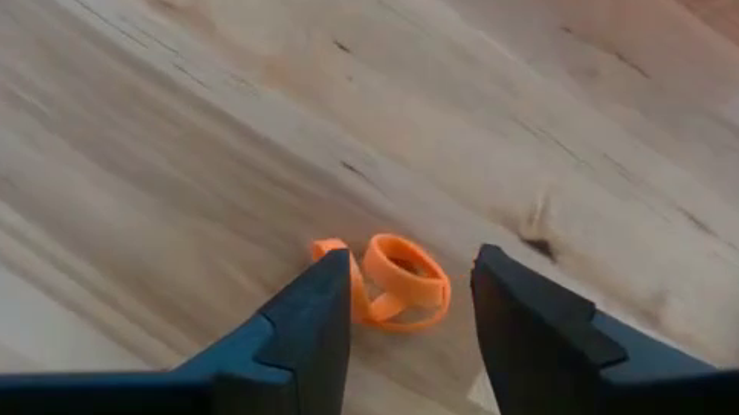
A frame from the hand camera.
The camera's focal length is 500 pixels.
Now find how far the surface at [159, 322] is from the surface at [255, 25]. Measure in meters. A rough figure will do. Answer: 0.08 meters
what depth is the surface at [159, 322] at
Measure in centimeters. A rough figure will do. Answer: 13 centimeters
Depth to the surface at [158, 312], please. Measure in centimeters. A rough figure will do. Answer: 13 centimeters
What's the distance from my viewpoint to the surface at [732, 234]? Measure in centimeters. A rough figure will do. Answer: 15 centimeters
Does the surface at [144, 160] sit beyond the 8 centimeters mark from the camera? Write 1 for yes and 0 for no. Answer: 1
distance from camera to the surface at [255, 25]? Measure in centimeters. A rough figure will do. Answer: 13 centimeters
